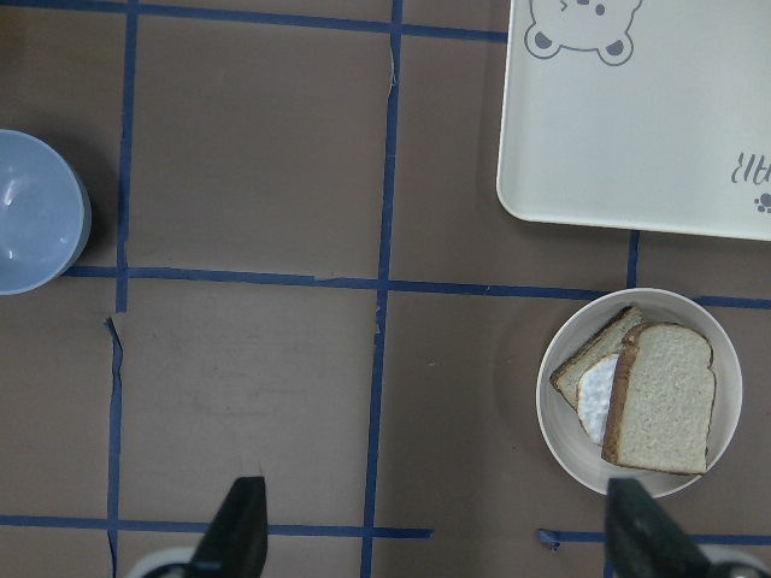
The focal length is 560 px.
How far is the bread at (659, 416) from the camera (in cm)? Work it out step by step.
Physical size ≈ 13.2 cm
Edges: (652, 469), (672, 324)
Size in pixels = sqrt((672 - 652)^2 + (469 - 324)^2) = 146 px
Depth = focal length * physical size / size in pixels = 560 * 13.2 / 146 = 50.6 cm
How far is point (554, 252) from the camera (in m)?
0.54
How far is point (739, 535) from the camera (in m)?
0.56
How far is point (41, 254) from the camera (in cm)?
50.2
